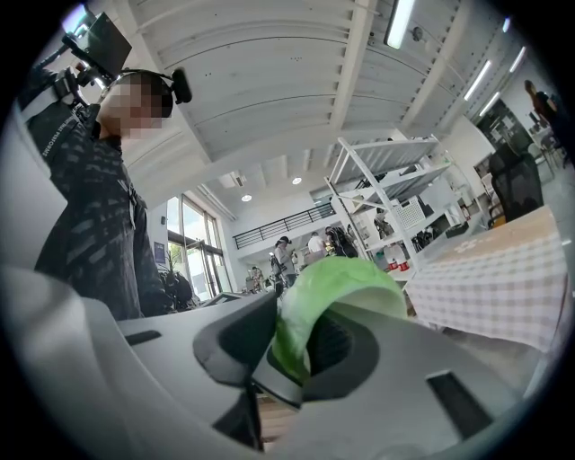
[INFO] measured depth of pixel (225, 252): 17.3 ft
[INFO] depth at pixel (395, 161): 5.0 ft
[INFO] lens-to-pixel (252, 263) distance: 19.2 ft
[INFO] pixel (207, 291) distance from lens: 10.5 ft
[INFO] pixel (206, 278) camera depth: 10.6 ft
